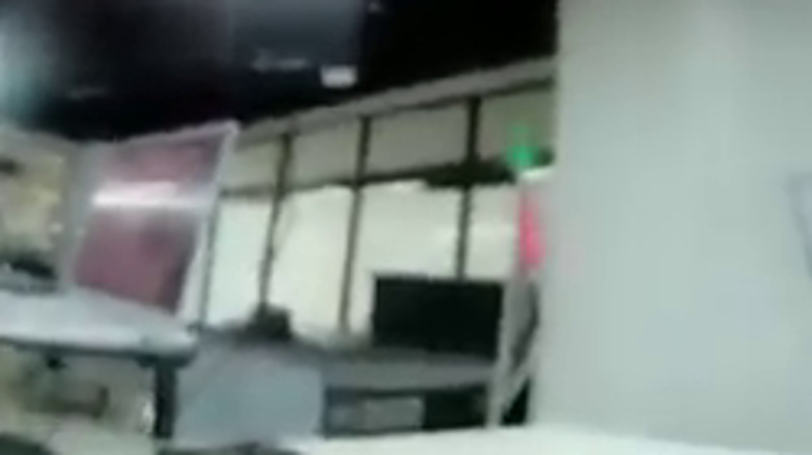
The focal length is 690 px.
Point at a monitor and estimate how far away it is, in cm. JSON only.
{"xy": [147, 199], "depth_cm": 89.0}
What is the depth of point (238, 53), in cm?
81.6
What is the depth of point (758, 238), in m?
3.135
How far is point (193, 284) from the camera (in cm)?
76.4
